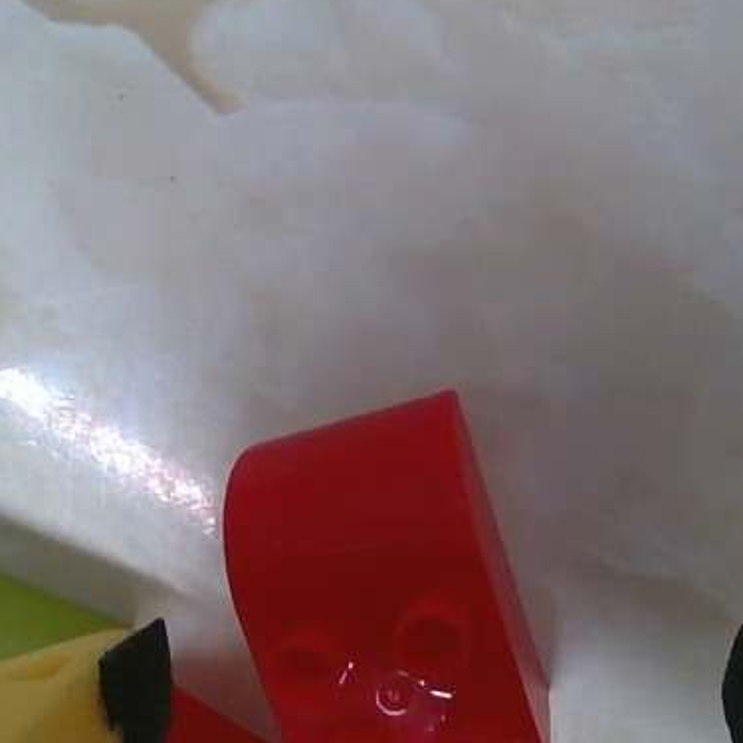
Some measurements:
What would it take, sideways and vertically, for the arm to point at the red lego brick? Roughly is fine.
1 centimetre left, 1 centimetre up
Where along the depth axis is the red lego brick, counting from the camera? Roughly is fine.
9 centimetres
